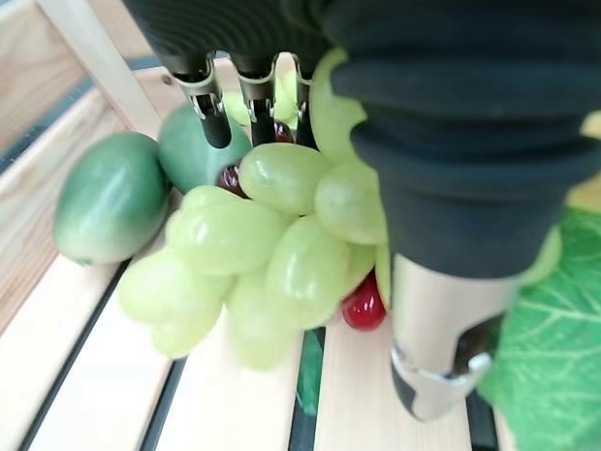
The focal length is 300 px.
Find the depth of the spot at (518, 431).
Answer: Approx. 8.0 cm
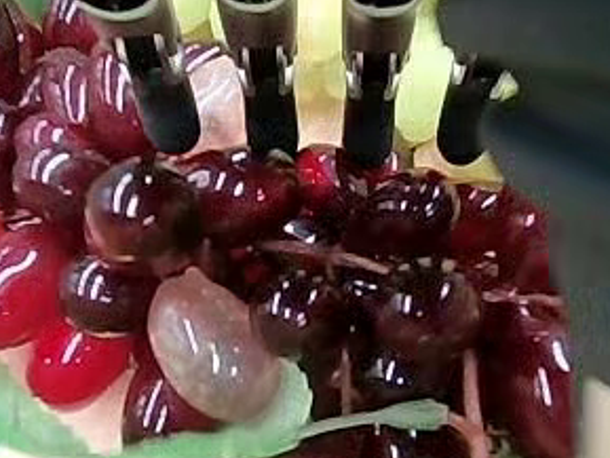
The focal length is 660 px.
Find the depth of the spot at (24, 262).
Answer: Approx. 14.8 cm
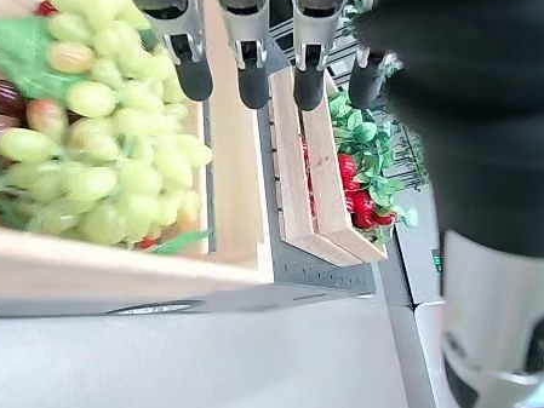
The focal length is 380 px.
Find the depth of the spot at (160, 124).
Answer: Approx. 23.7 cm
